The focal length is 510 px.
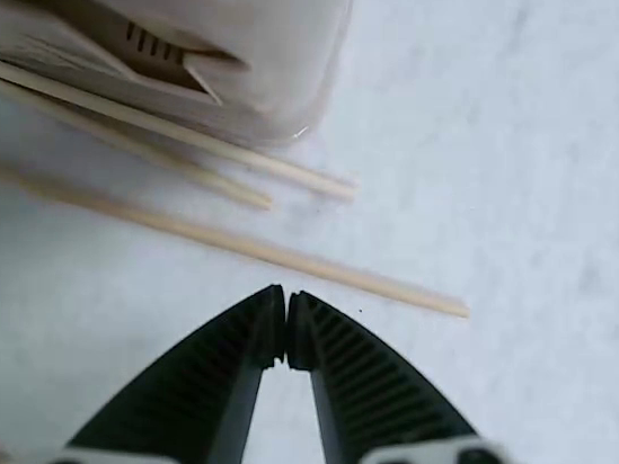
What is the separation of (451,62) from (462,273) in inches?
3.28

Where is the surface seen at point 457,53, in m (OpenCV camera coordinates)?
(0.058, -0.070, 0.200)

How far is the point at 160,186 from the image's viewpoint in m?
0.198

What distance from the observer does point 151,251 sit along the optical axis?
0.200 m

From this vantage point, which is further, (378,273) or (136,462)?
(378,273)

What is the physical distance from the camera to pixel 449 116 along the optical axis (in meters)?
0.201

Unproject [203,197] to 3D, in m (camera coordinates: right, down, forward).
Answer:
(-0.041, -0.013, 0.199)

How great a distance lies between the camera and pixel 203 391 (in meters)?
0.095

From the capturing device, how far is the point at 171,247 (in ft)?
0.656

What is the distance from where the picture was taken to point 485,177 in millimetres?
202

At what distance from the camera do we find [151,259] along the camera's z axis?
20.0 centimetres

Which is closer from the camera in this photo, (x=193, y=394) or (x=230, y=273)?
(x=193, y=394)

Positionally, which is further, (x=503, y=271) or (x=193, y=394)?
(x=503, y=271)

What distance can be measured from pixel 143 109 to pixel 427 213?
117 millimetres

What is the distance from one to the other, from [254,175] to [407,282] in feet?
0.244

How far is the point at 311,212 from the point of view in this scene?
20.1cm

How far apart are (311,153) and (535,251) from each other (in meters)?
0.098

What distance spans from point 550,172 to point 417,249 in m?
0.061

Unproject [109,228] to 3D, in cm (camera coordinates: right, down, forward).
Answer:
(-7.7, -0.1, 19.9)

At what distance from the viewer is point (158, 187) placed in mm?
198

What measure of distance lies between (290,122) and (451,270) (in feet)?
0.285
